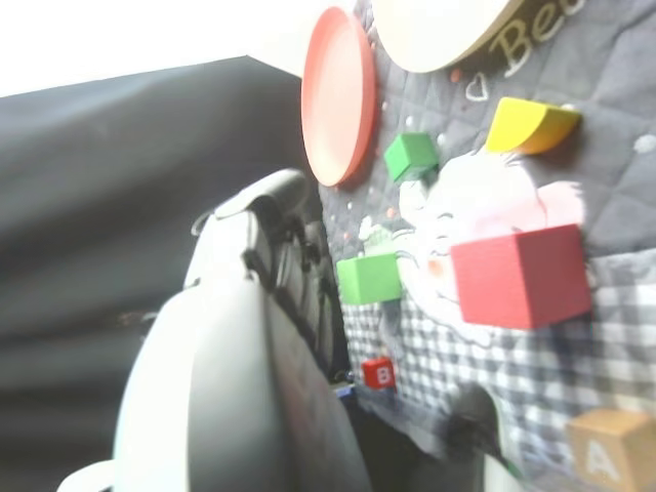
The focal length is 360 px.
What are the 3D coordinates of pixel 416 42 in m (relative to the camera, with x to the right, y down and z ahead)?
(0.055, -0.163, 0.237)

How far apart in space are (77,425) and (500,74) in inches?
21.24

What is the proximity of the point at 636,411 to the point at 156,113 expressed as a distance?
0.545 metres

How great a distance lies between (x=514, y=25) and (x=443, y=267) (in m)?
0.148

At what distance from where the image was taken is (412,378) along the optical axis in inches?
12.26

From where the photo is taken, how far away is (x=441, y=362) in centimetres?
27.0

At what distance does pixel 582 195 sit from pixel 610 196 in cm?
1.2

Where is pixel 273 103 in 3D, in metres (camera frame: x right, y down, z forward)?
(-0.090, -0.253, 0.503)

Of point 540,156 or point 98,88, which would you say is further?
point 98,88

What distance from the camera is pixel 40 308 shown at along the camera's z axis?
1.337 feet

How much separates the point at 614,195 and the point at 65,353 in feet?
1.735

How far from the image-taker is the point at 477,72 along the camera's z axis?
204 millimetres

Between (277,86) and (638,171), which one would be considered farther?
(277,86)

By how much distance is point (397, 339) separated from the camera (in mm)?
329

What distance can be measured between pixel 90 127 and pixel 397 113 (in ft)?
1.283

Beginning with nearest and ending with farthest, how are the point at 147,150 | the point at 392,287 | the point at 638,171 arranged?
the point at 638,171, the point at 392,287, the point at 147,150

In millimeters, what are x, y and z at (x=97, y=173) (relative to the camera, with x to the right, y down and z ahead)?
(-295, -131, 427)

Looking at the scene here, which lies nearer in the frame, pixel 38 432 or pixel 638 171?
pixel 638 171

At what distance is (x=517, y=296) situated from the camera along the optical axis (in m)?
0.149

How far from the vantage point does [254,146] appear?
489 mm

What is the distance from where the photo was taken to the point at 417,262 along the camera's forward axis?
0.941 ft

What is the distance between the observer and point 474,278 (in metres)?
0.173

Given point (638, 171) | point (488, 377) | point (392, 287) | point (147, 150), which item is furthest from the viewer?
point (147, 150)
